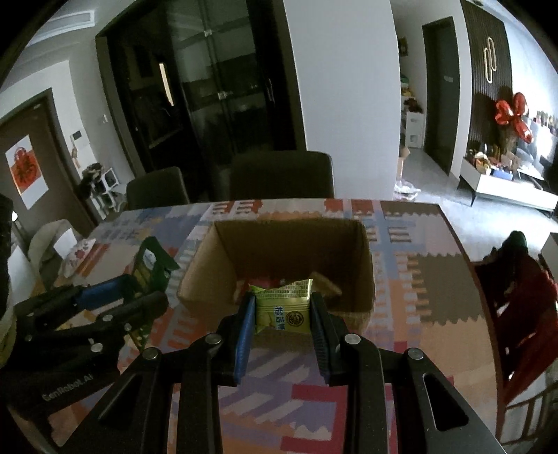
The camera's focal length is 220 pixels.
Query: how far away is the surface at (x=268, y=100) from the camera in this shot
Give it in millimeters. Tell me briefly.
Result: Along the camera's viewing axis, the surface at (x=268, y=100) is 1155 mm out.
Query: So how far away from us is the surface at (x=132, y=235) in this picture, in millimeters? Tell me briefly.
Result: The depth of the surface at (x=132, y=235) is 657 mm.
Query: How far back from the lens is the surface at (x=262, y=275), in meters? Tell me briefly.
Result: The estimated depth of the surface at (x=262, y=275) from the camera is 0.409 m.
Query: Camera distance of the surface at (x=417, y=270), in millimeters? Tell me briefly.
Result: Seen from the camera, the surface at (x=417, y=270) lies at a depth of 383 mm.
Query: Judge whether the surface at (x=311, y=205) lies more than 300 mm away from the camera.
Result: yes
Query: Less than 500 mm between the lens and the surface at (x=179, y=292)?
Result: yes
